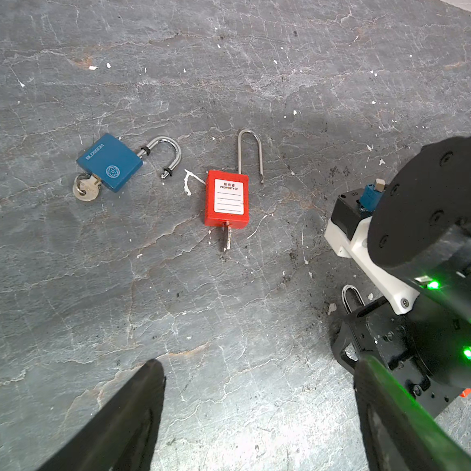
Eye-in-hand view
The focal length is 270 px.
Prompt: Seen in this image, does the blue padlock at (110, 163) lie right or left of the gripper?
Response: left

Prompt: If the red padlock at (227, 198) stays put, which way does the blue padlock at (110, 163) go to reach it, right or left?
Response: right

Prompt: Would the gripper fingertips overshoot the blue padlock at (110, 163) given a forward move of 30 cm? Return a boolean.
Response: true

